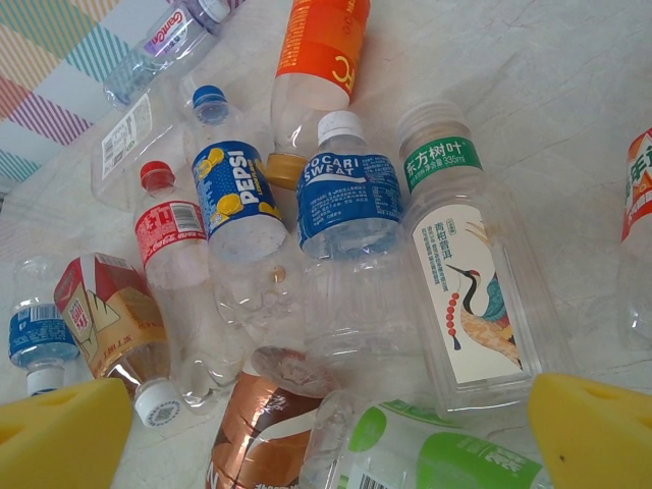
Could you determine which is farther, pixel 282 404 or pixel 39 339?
pixel 39 339

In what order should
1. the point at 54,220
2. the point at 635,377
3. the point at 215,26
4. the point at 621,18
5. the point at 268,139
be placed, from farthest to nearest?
1. the point at 54,220
2. the point at 215,26
3. the point at 268,139
4. the point at 621,18
5. the point at 635,377

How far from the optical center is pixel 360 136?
0.26 m

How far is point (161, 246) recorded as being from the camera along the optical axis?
0.31m

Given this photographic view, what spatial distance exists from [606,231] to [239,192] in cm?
21.8

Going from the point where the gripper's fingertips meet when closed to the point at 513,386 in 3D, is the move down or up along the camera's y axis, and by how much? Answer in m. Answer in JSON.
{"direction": "down", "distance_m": 0.019}

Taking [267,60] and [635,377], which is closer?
[635,377]

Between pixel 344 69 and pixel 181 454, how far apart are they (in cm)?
32.0

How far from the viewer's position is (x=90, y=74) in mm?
549

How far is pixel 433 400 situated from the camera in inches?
8.63

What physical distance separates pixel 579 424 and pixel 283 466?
0.551ft

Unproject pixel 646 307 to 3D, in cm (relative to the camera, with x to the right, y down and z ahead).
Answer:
(14.6, 2.8, 17.8)

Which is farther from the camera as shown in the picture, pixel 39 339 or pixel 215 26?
pixel 215 26

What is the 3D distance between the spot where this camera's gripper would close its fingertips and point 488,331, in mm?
94

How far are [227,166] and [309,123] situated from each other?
0.07 m

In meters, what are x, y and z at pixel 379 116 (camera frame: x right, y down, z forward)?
(0.043, -0.096, 0.297)

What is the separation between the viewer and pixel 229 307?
0.29m

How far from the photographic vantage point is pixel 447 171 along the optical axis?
201 millimetres

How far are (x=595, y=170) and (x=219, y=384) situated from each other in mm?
260

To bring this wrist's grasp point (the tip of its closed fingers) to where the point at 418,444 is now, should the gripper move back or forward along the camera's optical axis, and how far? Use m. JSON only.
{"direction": "forward", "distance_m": 0.077}

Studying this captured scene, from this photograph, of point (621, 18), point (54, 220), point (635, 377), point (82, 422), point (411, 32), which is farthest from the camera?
point (54, 220)

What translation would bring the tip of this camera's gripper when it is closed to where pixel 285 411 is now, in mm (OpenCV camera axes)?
(-20, 50, 113)

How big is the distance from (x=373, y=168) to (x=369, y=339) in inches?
3.85

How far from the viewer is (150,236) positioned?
0.32m

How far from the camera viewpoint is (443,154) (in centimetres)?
20.5

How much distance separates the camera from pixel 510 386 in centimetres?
15.4

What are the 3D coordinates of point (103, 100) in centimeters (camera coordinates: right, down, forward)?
(-32.6, -21.8, 59.5)
